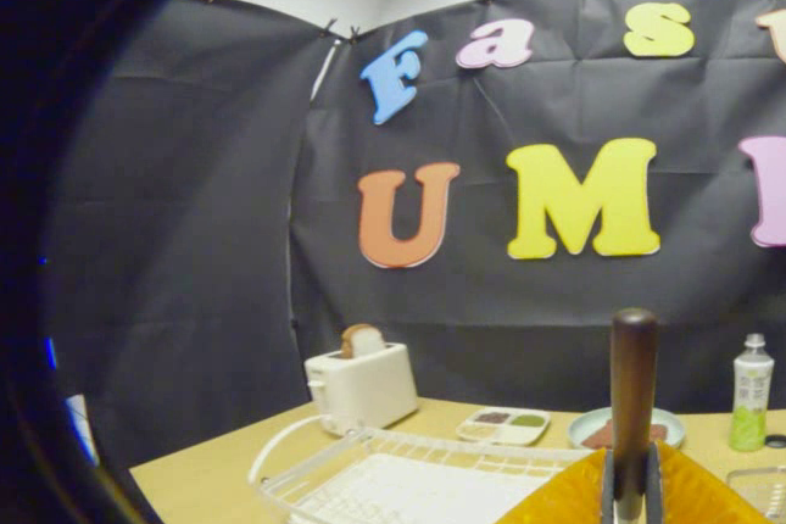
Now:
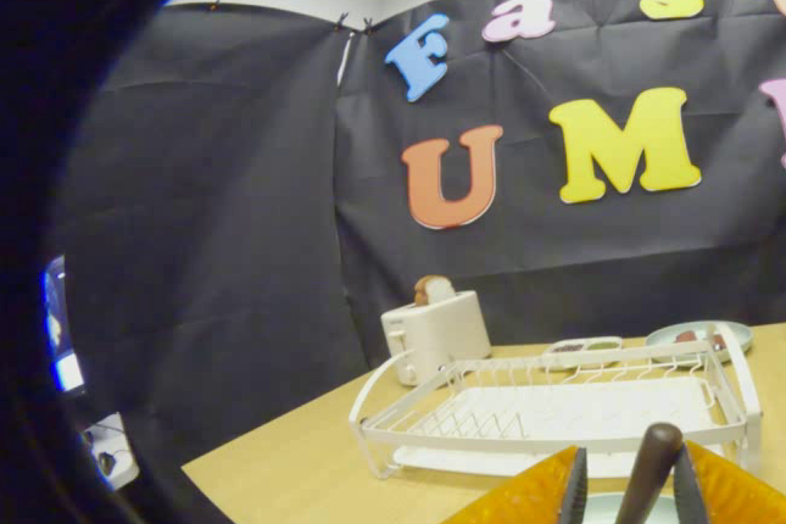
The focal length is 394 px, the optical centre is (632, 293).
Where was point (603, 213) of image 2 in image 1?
[551, 274]
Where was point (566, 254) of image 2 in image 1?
[505, 313]
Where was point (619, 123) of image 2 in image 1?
[579, 175]
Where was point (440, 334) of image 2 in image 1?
[359, 392]
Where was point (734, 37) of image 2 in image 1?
[721, 82]
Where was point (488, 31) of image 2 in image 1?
[462, 55]
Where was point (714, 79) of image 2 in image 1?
[691, 132]
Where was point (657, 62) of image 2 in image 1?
[631, 107]
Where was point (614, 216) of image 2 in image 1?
[562, 278]
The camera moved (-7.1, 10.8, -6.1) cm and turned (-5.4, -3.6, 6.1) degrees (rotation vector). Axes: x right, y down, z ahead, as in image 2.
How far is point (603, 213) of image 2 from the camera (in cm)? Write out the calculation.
In image 1: (551, 274)
Lens distortion: too large to triangulate
Depth by eye ≈ 93.5 cm
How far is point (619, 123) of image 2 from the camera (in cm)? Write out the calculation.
In image 1: (579, 175)
Lens distortion: too large to triangulate
Depth by eye ≈ 90.2 cm
